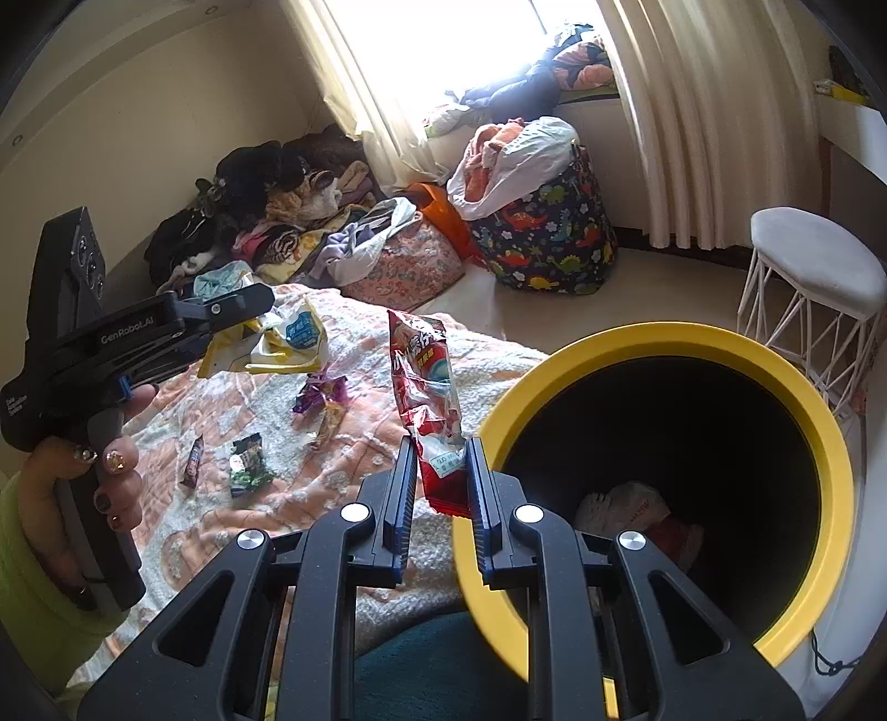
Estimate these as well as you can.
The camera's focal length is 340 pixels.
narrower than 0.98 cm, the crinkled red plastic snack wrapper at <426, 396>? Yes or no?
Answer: no
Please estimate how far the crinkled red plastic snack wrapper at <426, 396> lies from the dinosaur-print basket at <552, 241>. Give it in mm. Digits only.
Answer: 1023
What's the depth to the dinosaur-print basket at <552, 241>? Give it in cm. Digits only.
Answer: 99.7
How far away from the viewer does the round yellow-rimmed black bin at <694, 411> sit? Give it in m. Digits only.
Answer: 0.228
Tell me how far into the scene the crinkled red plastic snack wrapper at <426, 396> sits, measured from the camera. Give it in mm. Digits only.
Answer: 130
